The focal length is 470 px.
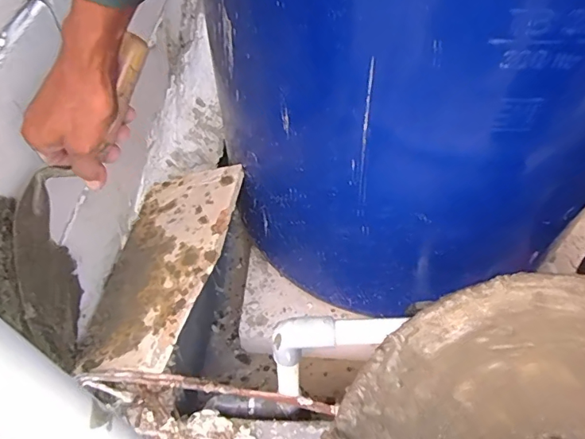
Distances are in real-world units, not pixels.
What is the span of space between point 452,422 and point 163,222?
0.474m

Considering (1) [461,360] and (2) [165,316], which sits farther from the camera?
(2) [165,316]

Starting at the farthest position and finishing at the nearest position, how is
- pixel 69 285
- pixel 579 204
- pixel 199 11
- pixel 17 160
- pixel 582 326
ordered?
pixel 199 11, pixel 579 204, pixel 69 285, pixel 17 160, pixel 582 326

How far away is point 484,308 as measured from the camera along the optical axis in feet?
1.170

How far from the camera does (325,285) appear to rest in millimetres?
775

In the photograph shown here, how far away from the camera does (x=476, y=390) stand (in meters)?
0.378

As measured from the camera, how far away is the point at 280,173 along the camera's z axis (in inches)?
25.23

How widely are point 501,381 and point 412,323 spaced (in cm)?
8.7

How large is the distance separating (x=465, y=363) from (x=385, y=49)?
28.0 cm

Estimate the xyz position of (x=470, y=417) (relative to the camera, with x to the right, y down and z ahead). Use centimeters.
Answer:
(14.6, 16.2, 38.4)

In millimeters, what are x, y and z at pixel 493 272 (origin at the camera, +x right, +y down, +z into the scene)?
(299, 78, 693)

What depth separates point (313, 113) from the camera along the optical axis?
52.3 centimetres

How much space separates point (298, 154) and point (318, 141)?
44 mm

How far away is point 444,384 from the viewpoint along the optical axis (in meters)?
0.374

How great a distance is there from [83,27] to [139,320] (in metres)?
0.336

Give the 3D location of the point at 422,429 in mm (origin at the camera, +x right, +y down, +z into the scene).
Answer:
(102, 166, 368)

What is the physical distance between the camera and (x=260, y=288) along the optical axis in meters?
0.881

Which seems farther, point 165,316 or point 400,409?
point 165,316

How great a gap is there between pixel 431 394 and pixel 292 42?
35.2cm

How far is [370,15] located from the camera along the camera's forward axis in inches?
16.29

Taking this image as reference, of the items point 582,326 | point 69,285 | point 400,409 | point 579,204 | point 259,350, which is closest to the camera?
point 582,326

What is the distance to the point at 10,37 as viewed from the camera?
435 mm

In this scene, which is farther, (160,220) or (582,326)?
(160,220)
